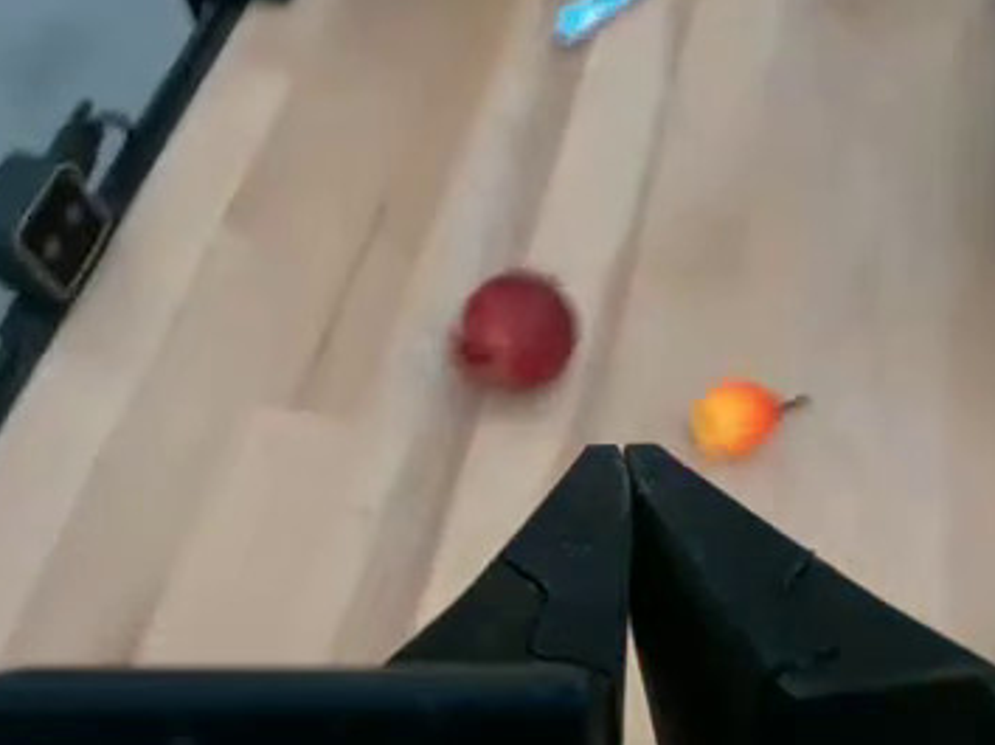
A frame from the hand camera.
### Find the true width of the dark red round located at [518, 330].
4.6 cm

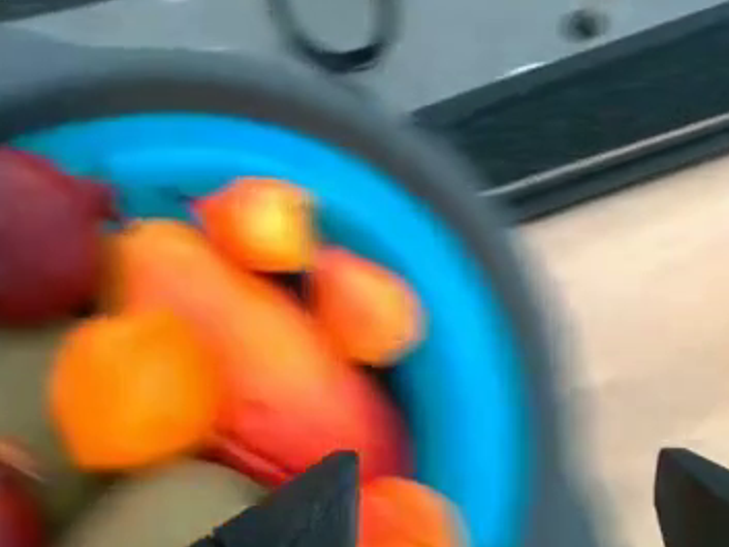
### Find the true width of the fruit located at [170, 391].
3.9 cm

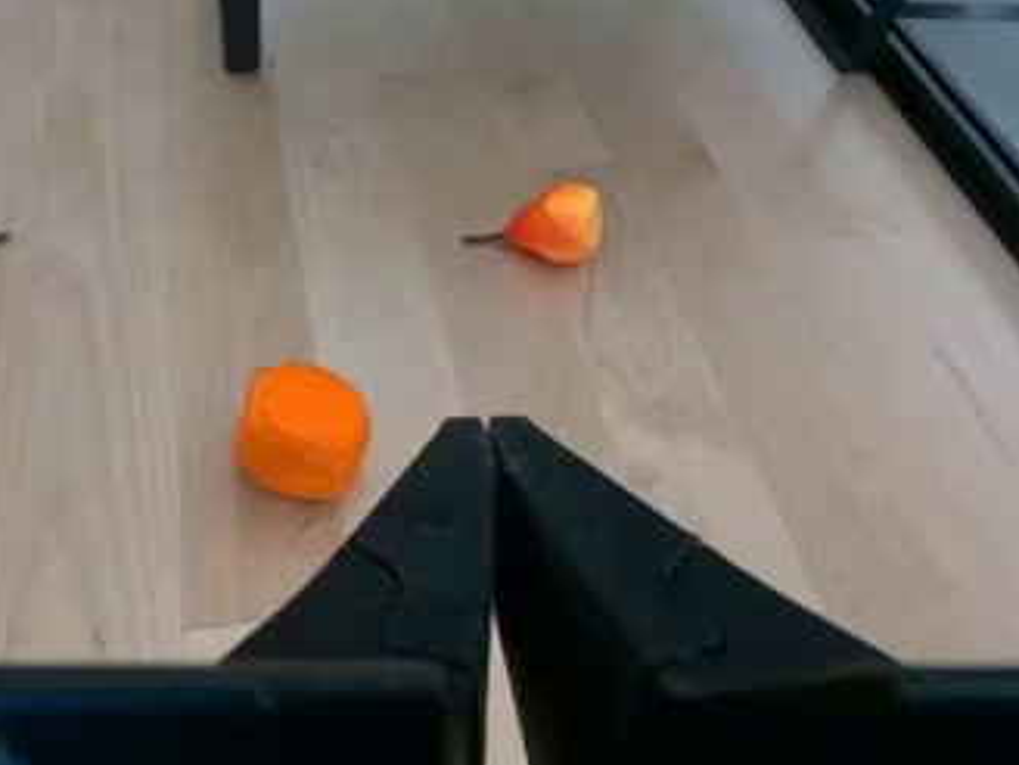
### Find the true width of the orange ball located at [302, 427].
3.7 cm

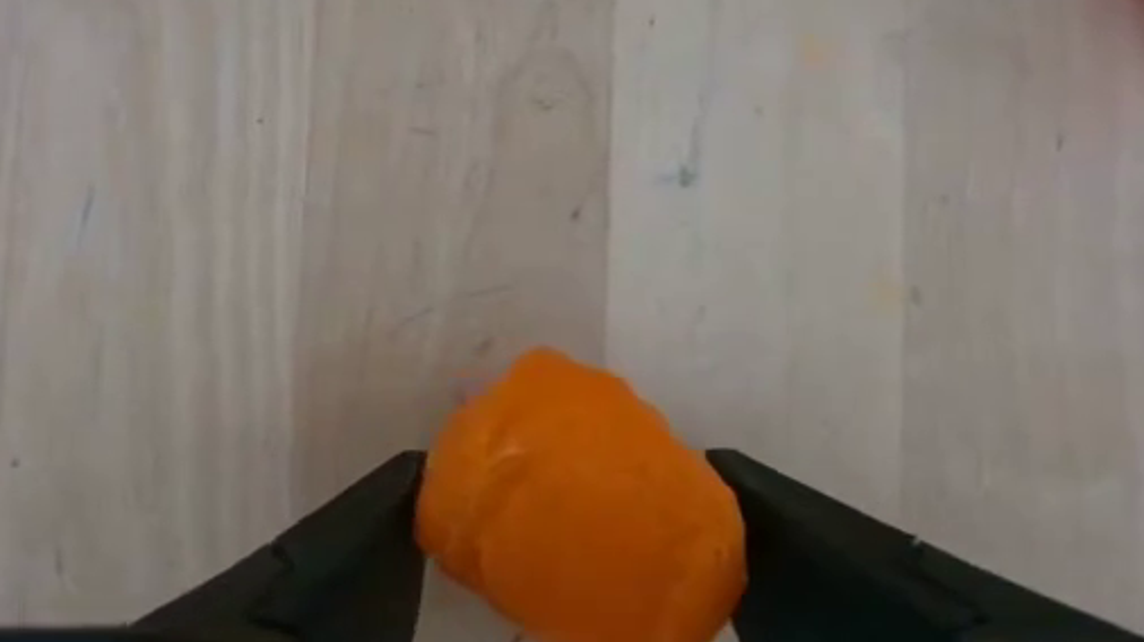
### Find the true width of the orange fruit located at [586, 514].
3.9 cm

